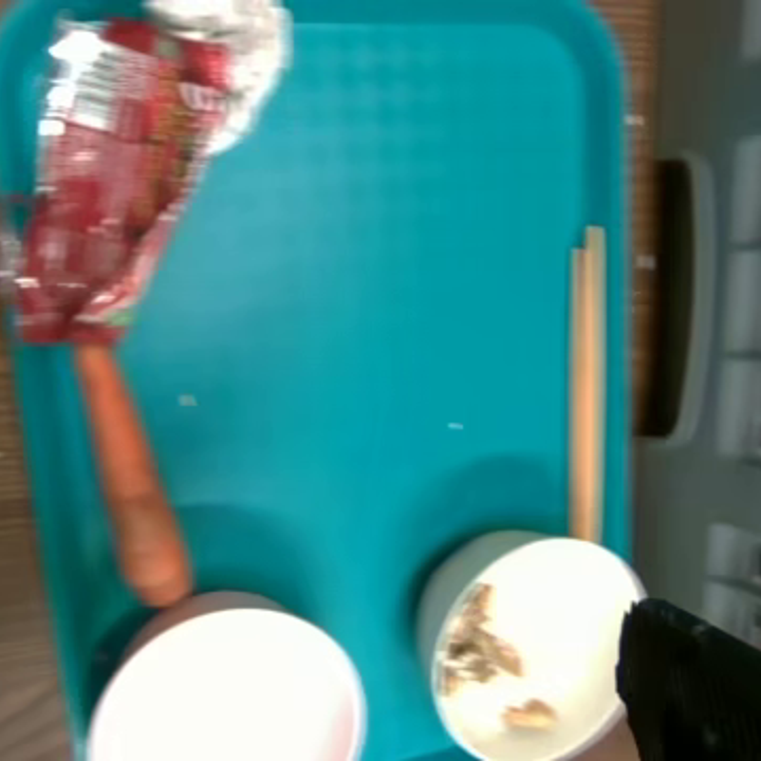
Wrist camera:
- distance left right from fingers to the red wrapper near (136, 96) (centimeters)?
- 6.3 centimetres to the left
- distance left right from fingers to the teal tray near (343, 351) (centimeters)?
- 2.4 centimetres to the right
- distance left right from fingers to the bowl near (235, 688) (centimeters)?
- 2.7 centimetres to the left
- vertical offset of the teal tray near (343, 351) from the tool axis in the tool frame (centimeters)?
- 6.4 centimetres down
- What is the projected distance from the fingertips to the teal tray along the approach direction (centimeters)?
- 24.1 centimetres
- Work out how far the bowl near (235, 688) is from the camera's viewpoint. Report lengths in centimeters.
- 31.2 centimetres
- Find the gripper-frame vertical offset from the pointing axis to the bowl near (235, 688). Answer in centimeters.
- 19.0 centimetres down
